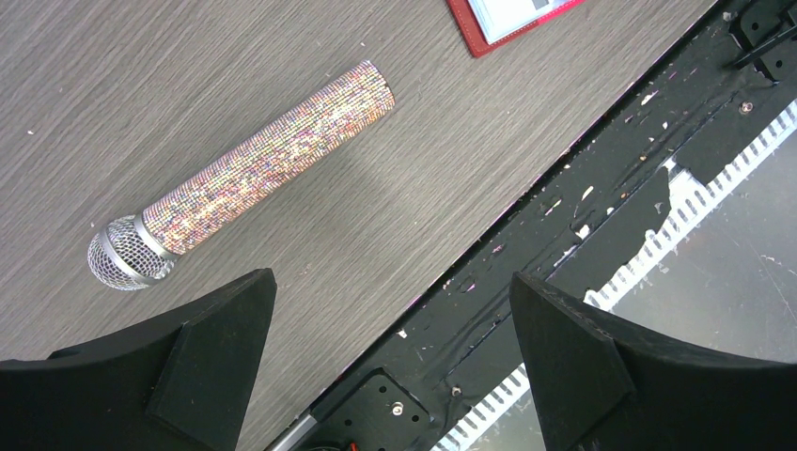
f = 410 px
### If this photo were flipped left-to-right, would the glittery pink-brown microphone appear to the right or left of the white credit card near 496,23?
right

### Suppose someone at the camera is told the white credit card near 496,23 is rightward of the glittery pink-brown microphone. Were they told the truth?
yes

### In pixel coordinates with the origin at the top-left and y increasing downward, which has the smaller y value: the white credit card near 496,23 or the glittery pink-brown microphone?
the white credit card

